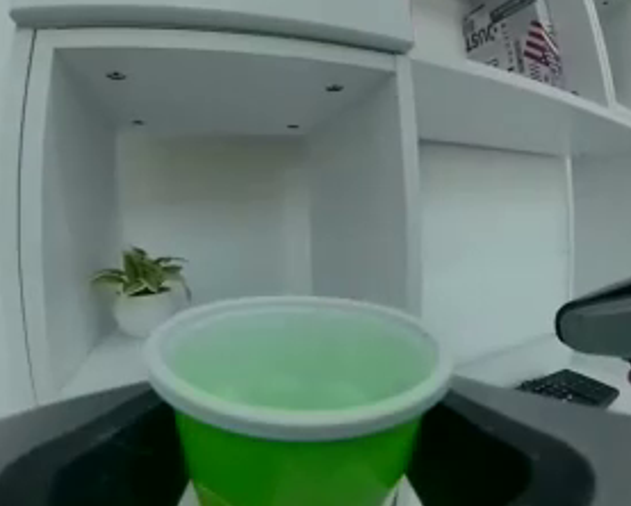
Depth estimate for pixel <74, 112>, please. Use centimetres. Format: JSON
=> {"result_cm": 21.1}
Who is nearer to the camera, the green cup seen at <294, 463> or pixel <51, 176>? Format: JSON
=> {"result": "green cup seen at <294, 463>"}
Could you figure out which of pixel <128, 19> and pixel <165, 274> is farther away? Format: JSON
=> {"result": "pixel <165, 274>"}
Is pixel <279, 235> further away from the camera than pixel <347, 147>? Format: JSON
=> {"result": true}
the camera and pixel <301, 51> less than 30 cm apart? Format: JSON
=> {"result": true}
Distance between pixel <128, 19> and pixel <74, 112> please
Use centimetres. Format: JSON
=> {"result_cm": 8.8}
